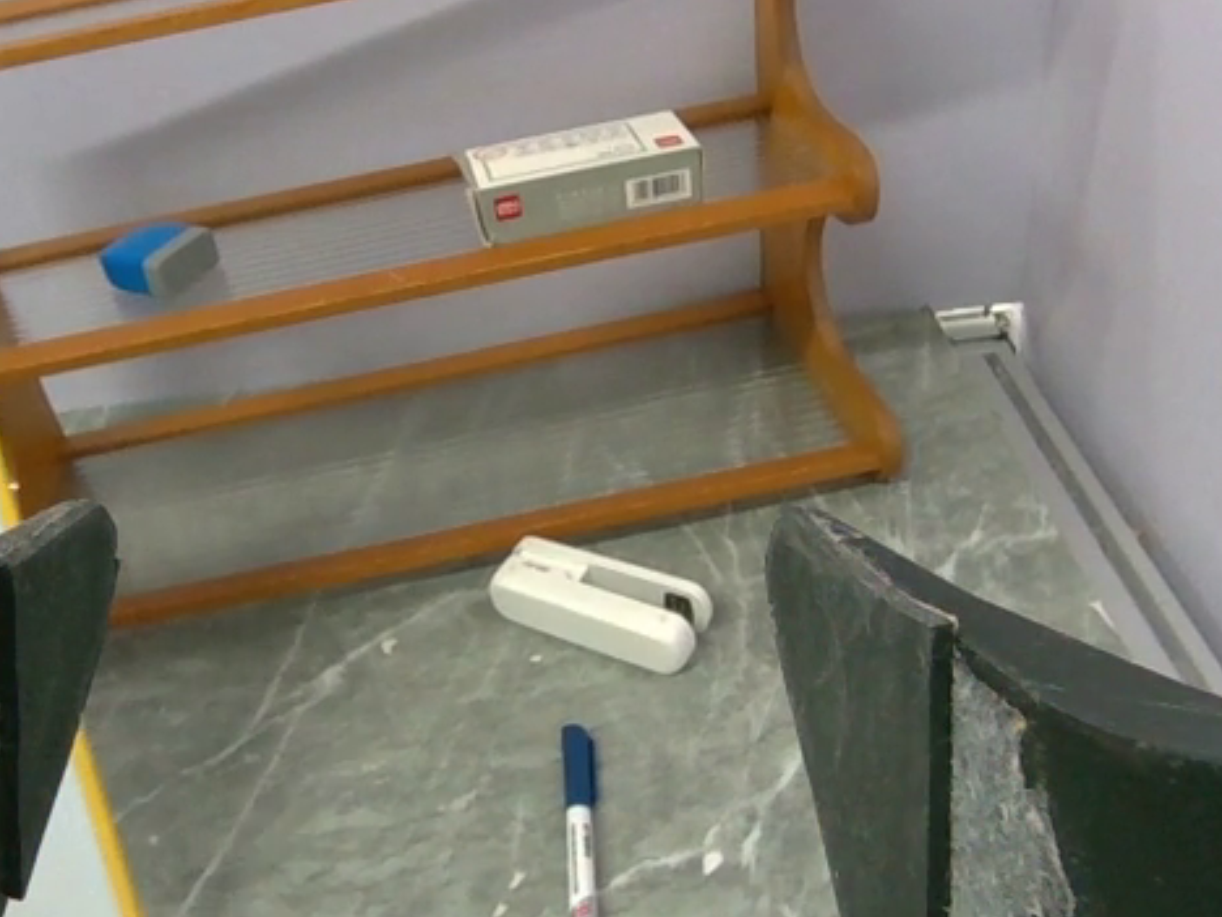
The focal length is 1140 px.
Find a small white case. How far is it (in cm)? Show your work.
Location: (596, 602)
Edges: (500, 569), (696, 635)
Apparent size = sqrt((696 - 500)^2 + (635 - 569)^2) = 207 px
Actual size: about 10.1 cm
Depth = focal length * actual size / apparent size = 1140 * 10.1 / 207 = 55.6 cm
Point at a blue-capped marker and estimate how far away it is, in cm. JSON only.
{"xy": [580, 787], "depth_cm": 47.7}
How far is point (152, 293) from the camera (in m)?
0.580
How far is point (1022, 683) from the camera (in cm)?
8.2
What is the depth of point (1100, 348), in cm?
62.6
